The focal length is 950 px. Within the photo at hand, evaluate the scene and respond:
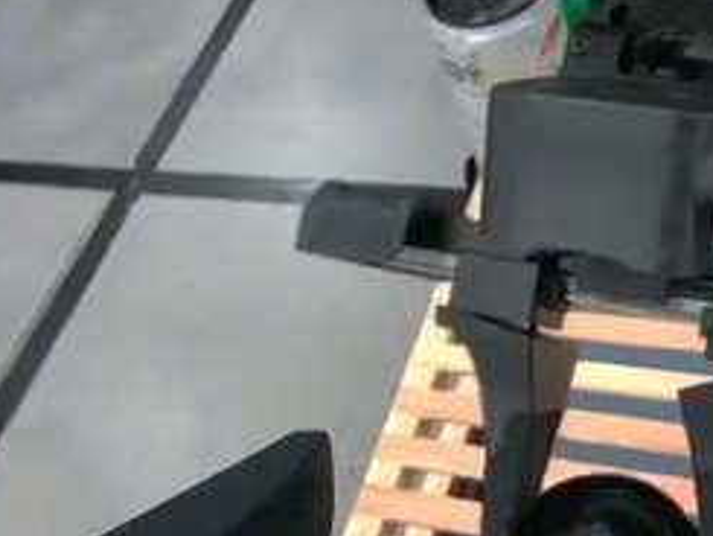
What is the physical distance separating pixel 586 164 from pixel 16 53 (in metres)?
2.69

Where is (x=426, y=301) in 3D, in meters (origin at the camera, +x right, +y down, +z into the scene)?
(0.131, 0.060, 1.694)

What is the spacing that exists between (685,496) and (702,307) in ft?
0.63

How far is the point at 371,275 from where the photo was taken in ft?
5.82

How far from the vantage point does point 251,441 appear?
164.9cm

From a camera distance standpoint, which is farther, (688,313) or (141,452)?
(141,452)

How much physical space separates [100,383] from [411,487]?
1.49 m

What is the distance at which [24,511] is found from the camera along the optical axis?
1.73 meters

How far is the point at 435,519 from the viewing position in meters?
0.42

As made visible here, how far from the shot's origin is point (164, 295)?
1.93m

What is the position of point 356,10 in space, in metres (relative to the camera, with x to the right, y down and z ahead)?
(0.012, -0.611, 2.303)

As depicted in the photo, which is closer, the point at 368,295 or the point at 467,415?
the point at 467,415

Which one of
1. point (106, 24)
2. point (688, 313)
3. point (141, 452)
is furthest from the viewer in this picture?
point (106, 24)

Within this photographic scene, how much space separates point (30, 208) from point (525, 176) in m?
2.18

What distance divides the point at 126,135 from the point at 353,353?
910mm

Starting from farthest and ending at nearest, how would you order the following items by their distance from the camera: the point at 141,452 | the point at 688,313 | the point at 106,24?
the point at 106,24 > the point at 141,452 > the point at 688,313

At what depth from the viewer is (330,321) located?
5.706 ft

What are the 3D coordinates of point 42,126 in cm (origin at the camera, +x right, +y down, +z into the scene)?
(-72.4, -33.1, 241.3)

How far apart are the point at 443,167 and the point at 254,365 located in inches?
20.93

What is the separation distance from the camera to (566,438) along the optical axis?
43.1 cm

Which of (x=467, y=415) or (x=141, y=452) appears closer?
(x=467, y=415)

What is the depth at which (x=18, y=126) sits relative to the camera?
2.44 metres

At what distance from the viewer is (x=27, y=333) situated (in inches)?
78.66
